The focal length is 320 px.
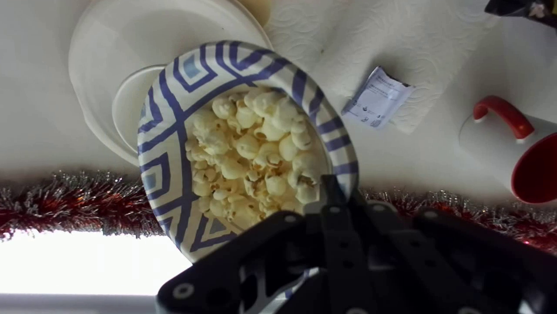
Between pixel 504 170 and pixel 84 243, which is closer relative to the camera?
pixel 504 170

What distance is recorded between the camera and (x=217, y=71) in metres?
0.17

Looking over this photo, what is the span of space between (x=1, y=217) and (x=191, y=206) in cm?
35.1

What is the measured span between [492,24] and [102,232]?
0.53 meters

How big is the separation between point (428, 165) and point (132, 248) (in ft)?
1.45

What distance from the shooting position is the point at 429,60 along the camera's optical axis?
0.38 metres

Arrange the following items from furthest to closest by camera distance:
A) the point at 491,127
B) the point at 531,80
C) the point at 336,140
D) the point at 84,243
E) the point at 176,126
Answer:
the point at 84,243 > the point at 531,80 > the point at 491,127 > the point at 176,126 > the point at 336,140

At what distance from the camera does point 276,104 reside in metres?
0.18

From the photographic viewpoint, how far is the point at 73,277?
1.514ft

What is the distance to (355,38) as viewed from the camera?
0.35m

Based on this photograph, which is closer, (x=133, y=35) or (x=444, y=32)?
(x=133, y=35)

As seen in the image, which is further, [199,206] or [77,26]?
[77,26]

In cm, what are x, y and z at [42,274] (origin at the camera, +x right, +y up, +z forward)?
(-33.6, -16.2, 45.2)

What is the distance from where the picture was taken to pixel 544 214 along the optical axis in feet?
1.56

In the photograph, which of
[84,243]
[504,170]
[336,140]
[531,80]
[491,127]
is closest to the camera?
[336,140]

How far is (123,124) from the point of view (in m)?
0.27

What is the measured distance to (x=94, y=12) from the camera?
1.028 ft

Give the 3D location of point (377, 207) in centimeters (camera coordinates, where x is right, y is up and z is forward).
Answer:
(3.9, -1.9, 12.9)

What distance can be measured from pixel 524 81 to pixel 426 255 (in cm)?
42.8

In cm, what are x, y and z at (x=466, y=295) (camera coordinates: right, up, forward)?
(4.3, -3.2, 7.4)

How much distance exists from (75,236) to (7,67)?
0.22m

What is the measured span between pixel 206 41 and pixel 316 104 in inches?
9.66

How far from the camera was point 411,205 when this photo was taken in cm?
46.5
